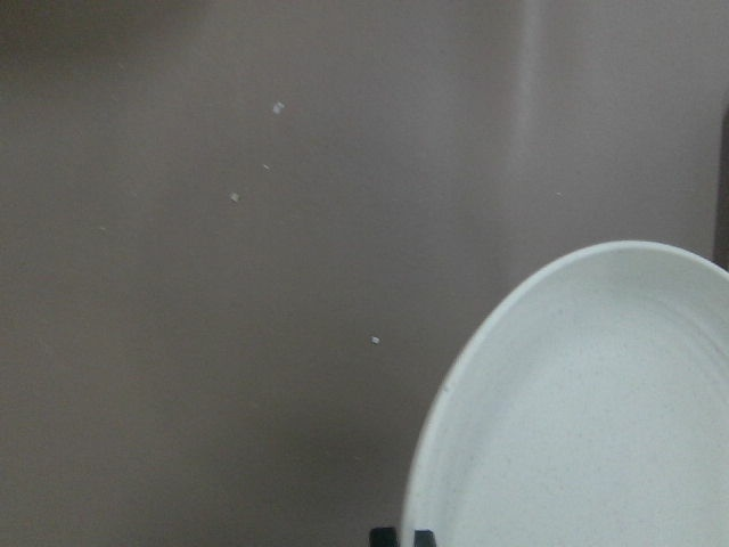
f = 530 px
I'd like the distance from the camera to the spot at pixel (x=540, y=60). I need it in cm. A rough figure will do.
36 cm
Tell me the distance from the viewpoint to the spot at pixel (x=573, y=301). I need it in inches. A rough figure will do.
8 in
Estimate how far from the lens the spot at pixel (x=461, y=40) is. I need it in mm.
349 mm
